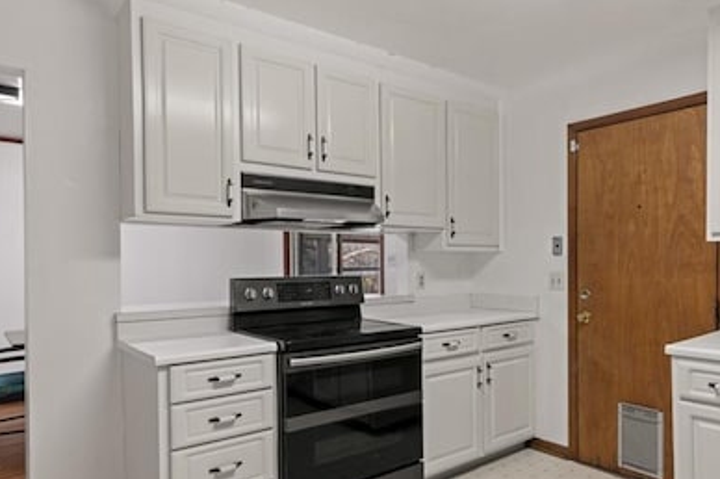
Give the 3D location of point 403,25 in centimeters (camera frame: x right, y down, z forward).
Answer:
(23, -104, 276)

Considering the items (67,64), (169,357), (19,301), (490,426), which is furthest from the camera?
(19,301)

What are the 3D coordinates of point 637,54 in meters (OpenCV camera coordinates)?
(1.53, -1.02, 2.91)

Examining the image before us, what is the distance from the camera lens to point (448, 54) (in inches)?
124

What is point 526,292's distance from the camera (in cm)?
350

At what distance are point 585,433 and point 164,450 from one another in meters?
2.31

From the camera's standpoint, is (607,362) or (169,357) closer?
(169,357)

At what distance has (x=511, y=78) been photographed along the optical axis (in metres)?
3.47

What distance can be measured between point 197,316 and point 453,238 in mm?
1545

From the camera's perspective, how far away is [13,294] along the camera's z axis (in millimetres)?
5453

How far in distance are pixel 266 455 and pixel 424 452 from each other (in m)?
0.88

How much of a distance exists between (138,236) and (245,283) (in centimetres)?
66

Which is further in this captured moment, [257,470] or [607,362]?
[607,362]

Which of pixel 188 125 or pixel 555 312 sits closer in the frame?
pixel 188 125

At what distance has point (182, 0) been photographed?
2.52 meters

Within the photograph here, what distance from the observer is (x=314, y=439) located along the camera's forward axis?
240 cm

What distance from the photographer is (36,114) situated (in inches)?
99.7

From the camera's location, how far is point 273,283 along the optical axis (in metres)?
2.86

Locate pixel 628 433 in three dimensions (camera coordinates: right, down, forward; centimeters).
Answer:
(150, 109, 285)

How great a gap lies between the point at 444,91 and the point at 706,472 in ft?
8.09

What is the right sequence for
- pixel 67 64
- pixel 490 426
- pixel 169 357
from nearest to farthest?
pixel 169 357 < pixel 67 64 < pixel 490 426

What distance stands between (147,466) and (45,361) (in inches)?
25.2

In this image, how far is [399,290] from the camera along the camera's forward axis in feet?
11.7
